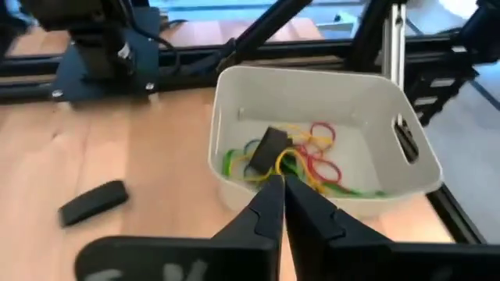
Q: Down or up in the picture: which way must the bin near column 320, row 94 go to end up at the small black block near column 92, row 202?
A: down
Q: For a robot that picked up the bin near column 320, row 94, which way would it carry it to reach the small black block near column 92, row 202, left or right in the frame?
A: left
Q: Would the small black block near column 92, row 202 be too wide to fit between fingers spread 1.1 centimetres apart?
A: yes
